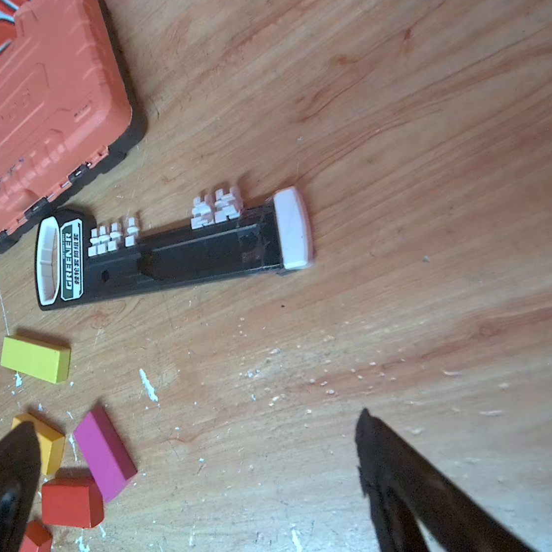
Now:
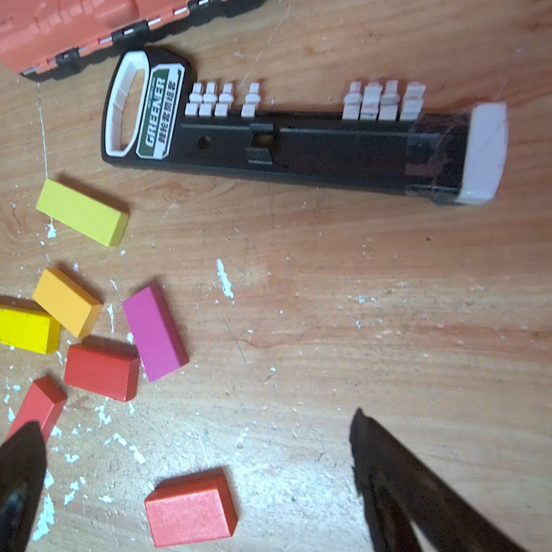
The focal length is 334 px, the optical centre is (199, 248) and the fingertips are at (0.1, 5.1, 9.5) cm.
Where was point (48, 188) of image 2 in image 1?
[6, 345]
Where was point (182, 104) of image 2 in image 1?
[85, 249]
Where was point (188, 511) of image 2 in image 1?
out of view
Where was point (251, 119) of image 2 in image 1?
[134, 247]
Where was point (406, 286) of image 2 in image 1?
[278, 352]
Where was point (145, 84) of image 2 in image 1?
[58, 241]
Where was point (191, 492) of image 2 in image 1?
out of view
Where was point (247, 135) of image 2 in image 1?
[133, 262]
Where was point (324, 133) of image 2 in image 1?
[182, 245]
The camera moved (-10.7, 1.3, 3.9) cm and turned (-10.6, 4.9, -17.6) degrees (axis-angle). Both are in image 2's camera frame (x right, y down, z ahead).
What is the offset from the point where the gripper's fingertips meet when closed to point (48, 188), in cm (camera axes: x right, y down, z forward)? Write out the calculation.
In image 1: (6, 345)
Lens distortion: small
Without the rotation = (6, 345) rotated by (10.6, -4.9, 17.6) degrees = (-41, 217)
Shift in x = -41 - 48 = -89 px
Pixels from centre = -41 - 199 = -240 px
Depth = (focal length · move right - pixels from centre · move ahead) / shift = (334 · (-10.7) - (-240) · 3.9) / (-89) = (-3573.8 - (-936)) / (-89) = -2637.8 / (-89) = 29.6 cm
Right of the camera ≈ -13.3 cm
Down from the camera ≈ -4.9 cm
From the fingertips = (right, down, depth) - fingertips = (-13.3, -4.9, 29.6) - (0.1, 5.1, 9.5) = (-13.4, -10.0, 20.1) cm
If I closed now, would that point be between the fingertips? no
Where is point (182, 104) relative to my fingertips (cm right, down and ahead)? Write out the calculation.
In image 1: (85, 249)
Lens distortion: small
Without the rotation = (85, 249) rotated by (10.6, -4.9, 17.6) degrees = (64, 145)
Shift in x = 64 - 182 = -118 px
Pixels from centre = 64 - 199 = -135 px
Depth = (focal length · move right - pixels from centre · move ahead) / shift = (334 · (-10.7) - (-135) · 3.9) / (-118) = (-3573.8 - (-526.5)) / (-118) = -3047.3 / (-118) = 25.8 cm
Right of the camera ≈ -1.3 cm
Down from the camera ≈ -10.4 cm
From the fingertips = (right, down, depth) - fingertips = (-1.3, -10.4, 25.8) - (0.1, 5.1, 9.5) = (-1.4, -15.5, 16.3) cm
If I closed now, would that point be between the fingertips? no
